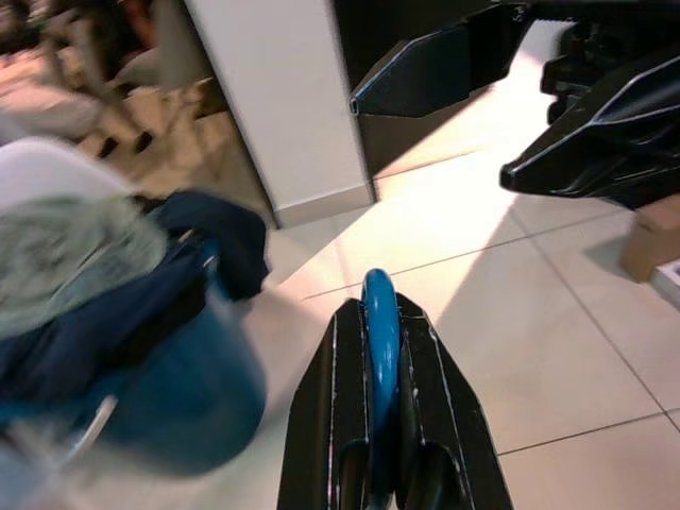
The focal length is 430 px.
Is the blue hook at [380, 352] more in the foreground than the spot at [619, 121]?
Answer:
Yes.
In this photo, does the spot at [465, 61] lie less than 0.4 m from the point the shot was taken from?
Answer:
Yes.
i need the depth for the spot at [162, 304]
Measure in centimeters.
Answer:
About 47.6 cm.
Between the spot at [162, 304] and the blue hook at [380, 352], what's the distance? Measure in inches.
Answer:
That's roughly 17.7 in.
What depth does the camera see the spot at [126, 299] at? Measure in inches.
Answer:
That's 18.1 in.
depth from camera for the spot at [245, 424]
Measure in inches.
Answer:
Close to 35.3 in.
